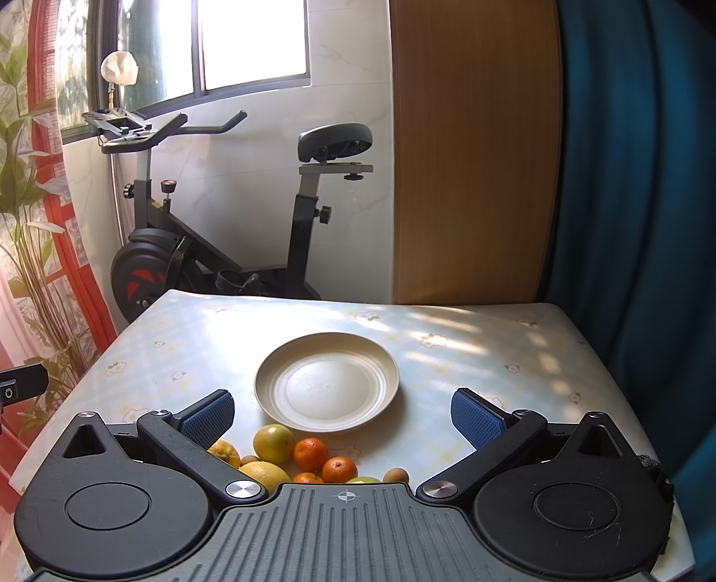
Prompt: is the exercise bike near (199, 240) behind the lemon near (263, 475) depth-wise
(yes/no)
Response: Yes.

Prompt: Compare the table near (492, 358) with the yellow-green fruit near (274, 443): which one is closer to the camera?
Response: The yellow-green fruit is closest.

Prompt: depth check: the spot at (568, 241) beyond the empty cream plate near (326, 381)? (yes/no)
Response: Yes.

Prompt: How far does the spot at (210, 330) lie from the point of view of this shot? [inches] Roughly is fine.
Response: Estimated at 23 in.

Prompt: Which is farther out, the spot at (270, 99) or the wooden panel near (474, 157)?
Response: The spot at (270, 99), by depth.

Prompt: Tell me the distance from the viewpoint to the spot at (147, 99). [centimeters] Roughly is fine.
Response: Roughly 111 cm from the viewpoint.

